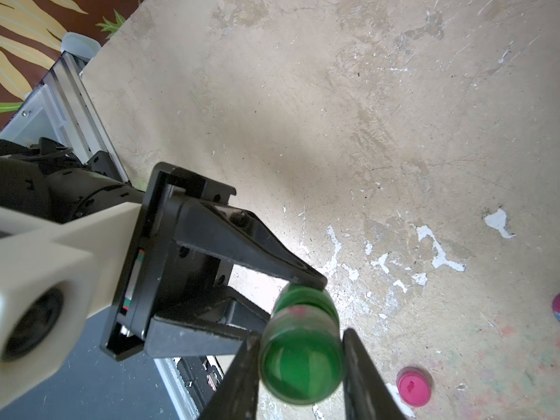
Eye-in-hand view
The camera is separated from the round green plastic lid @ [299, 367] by 0.084 metres.
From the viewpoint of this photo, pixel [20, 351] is 0.066 metres away.
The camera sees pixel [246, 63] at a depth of 0.343 metres.
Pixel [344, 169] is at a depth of 0.291 metres.
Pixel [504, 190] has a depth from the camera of 0.234 metres.
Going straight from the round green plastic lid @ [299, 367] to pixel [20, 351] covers 0.078 metres.
